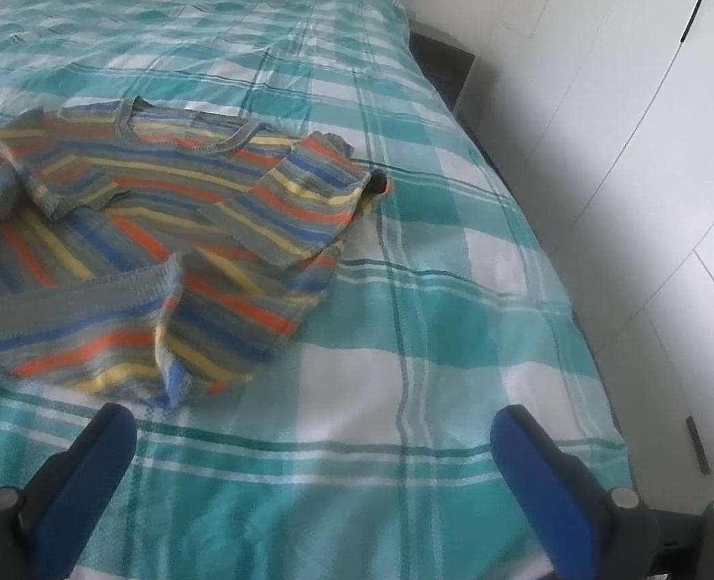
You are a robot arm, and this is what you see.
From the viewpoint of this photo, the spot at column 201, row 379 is 24.0 centimeters away.
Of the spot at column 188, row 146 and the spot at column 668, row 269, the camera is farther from the spot at column 668, row 269.
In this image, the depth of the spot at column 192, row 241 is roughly 30.8 centimeters.
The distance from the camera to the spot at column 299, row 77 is 61.2 centimeters.
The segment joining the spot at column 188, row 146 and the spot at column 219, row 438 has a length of 31.0 centimeters.
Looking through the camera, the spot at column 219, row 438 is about 22.9 centimeters away.
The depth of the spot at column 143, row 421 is 21.5 centimeters.
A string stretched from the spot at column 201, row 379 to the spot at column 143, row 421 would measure 4.5 centimeters.
